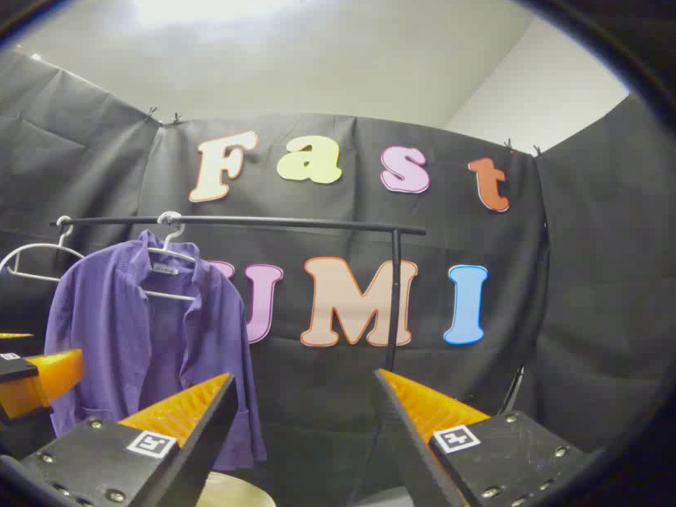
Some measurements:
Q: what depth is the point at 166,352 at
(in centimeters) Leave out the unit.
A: 44.5
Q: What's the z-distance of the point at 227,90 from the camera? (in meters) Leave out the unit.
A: 1.192
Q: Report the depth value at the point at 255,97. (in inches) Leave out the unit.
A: 51.0
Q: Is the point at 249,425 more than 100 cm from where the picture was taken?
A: No
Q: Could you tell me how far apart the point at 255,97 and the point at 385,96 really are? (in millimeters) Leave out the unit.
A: 823
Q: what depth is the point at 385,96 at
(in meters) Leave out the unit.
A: 1.425
